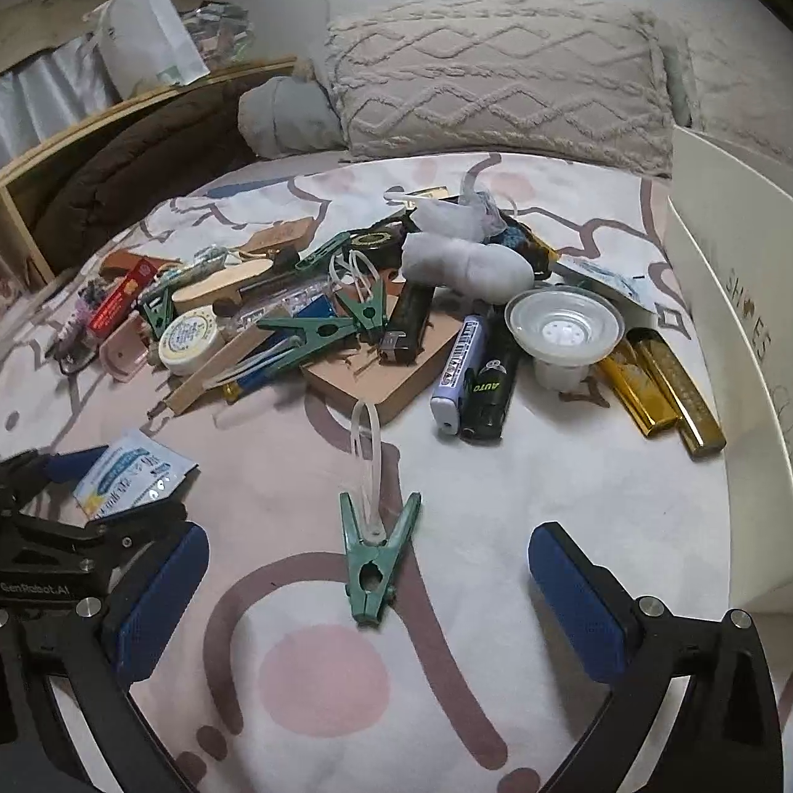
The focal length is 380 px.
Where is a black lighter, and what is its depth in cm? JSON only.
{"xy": [485, 410], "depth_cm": 15.9}
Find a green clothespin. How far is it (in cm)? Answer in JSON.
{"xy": [372, 566], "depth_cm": 12.8}
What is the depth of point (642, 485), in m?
0.124
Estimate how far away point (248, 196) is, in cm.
48.2
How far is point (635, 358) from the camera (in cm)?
16.0
